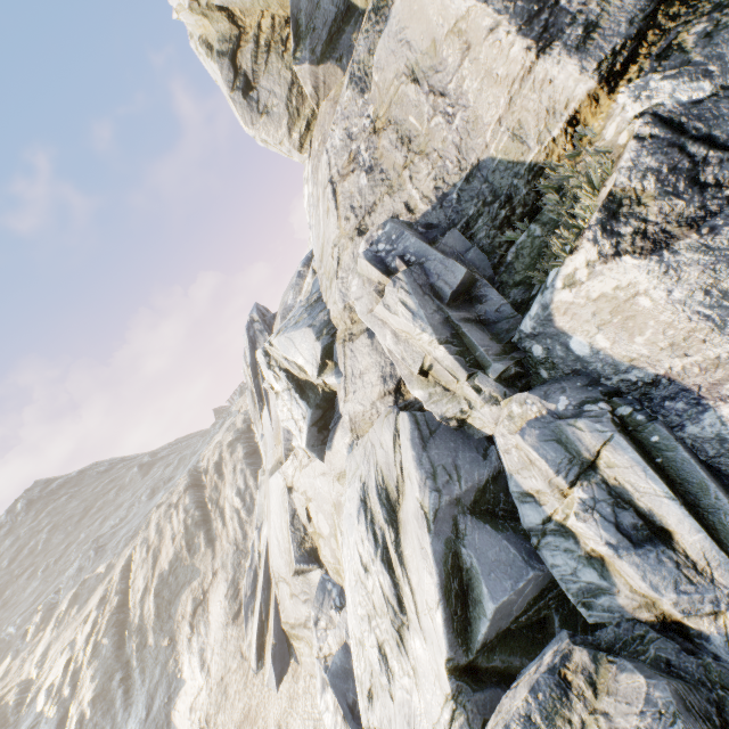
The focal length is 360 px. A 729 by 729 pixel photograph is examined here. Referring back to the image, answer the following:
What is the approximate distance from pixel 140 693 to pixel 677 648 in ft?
95.2

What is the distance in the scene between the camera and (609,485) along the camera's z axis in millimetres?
4340

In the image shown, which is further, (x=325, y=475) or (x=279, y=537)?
(x=279, y=537)

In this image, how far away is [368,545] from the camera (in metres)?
7.38

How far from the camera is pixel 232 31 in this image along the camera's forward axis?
12414 millimetres

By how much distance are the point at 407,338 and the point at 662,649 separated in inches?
196

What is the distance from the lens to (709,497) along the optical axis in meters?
3.84

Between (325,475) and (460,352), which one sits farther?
(325,475)

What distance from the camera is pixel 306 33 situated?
1063cm

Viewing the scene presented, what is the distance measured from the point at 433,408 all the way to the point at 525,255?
300 centimetres

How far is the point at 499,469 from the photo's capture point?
627 cm

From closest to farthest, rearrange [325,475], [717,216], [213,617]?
[717,216] → [325,475] → [213,617]

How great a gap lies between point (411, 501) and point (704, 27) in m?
7.44

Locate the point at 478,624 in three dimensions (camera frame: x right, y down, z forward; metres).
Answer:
(1.57, 3.57, 5.00)

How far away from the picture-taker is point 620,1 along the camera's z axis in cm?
479

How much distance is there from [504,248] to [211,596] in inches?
1030

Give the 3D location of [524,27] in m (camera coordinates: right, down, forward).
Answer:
(2.39, -5.02, 5.44)

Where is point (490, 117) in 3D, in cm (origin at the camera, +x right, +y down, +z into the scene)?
(214, -419, 619)

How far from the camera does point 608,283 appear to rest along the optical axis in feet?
14.9

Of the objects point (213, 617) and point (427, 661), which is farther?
point (213, 617)

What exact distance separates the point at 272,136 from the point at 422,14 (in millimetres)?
8982

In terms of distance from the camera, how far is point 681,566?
3.80 m

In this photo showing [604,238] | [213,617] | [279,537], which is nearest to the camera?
[604,238]
